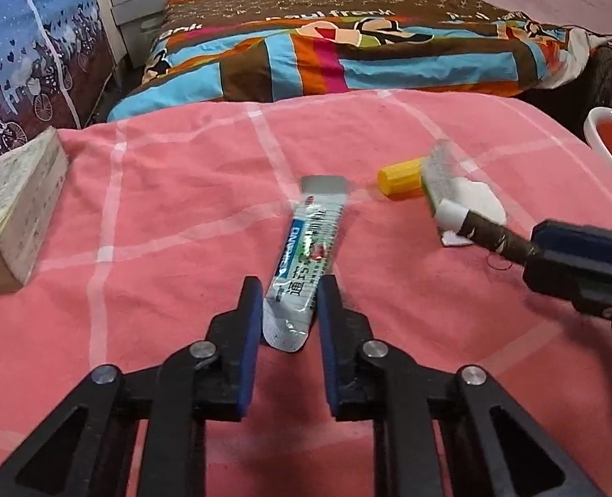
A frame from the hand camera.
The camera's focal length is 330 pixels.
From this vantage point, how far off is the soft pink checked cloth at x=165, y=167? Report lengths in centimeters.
18.3 cm
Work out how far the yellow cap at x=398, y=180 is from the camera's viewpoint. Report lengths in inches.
6.1 in
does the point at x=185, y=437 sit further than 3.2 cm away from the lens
Yes
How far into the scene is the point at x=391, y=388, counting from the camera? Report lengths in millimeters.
68 mm
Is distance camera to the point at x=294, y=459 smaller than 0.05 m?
No
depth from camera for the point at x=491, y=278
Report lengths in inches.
4.9 in
